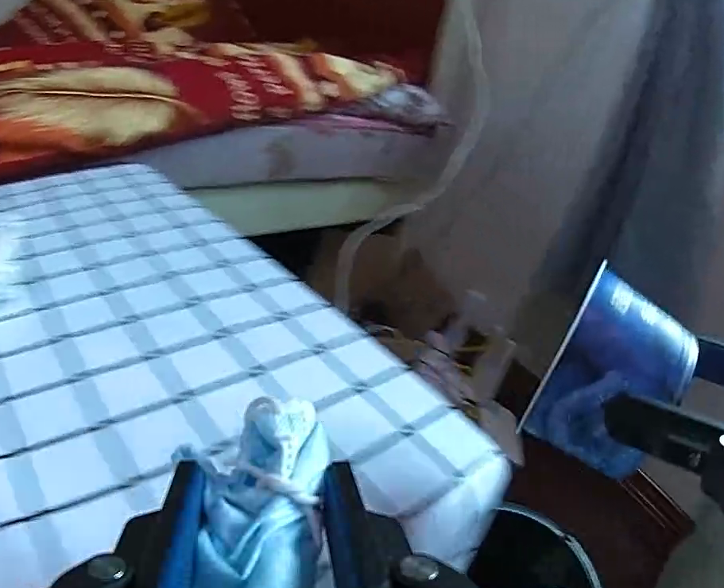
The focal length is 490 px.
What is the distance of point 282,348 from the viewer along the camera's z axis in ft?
0.944

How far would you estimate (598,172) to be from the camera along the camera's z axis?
0.719 m

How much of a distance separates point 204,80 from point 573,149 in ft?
2.277

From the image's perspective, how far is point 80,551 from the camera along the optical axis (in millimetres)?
145

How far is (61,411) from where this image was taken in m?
0.201

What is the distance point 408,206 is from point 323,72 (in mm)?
393

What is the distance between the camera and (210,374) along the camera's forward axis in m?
0.253

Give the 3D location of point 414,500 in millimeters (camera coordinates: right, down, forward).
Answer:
(27, 95, 213)

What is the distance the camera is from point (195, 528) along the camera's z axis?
0.291 ft

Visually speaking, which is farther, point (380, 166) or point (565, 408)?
point (380, 166)

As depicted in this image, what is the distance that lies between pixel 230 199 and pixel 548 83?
2.233 feet

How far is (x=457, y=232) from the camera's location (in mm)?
1121

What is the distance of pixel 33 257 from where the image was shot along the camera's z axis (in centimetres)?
31.1

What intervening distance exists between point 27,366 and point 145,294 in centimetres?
9.9

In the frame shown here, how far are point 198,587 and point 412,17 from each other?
1169 mm

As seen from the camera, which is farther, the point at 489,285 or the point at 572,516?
the point at 489,285

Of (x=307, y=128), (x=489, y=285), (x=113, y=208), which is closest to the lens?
(x=113, y=208)

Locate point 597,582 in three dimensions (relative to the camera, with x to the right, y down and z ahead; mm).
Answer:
(272, 290, 413)

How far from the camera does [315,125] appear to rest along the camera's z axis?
794mm

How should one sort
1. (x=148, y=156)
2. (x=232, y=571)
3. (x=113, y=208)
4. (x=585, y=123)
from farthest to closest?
(x=585, y=123), (x=148, y=156), (x=113, y=208), (x=232, y=571)

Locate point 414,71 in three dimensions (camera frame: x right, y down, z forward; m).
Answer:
(0.132, -0.481, 0.981)

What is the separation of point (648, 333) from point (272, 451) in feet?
0.455

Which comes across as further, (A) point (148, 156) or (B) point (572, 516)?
(B) point (572, 516)
